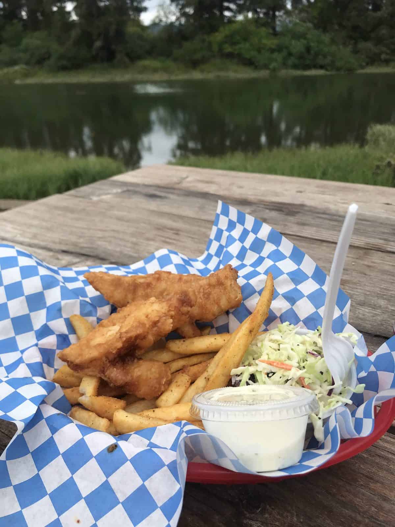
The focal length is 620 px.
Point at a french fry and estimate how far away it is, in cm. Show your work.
Position in the image: (243, 338)
Edge pixels: (212, 389), (272, 276)
Apparent span = sqrt((272 - 212)^2 + (389 - 276)^2) = 128 px
Real span ≈ 8.4 cm
Depth = focal length * real span / apparent span = 620 * 8.4 / 128 = 40.7 cm
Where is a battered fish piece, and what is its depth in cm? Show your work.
Position in the image: (171, 283)
Edge pixels: (88, 281), (242, 299)
Apparent span = sqrt((242 - 88)^2 + (299 - 281)^2) = 155 px
Real span ≈ 11.8 cm
Depth = focal length * real span / apparent span = 620 * 11.8 / 155 = 47.2 cm
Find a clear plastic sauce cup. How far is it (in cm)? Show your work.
Position in the image: (258, 423)
Edge pixels: (191, 409), (305, 432)
Apparent span = sqrt((305 - 191)^2 + (432 - 409)^2) = 116 px
Real span ≈ 6.3 cm
Depth = focal length * real span / apparent span = 620 * 6.3 / 116 = 33.7 cm
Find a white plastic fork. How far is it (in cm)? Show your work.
Position in the image: (329, 339)
Edge pixels: (334, 391), (353, 203)
Apparent span = sqrt((353 - 334)^2 + (391 - 203)^2) = 189 px
Real span ≈ 10.8 cm
Depth = focal length * real span / apparent span = 620 * 10.8 / 189 = 35.4 cm
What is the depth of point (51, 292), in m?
0.50
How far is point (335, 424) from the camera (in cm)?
34.4
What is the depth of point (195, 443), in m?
0.34
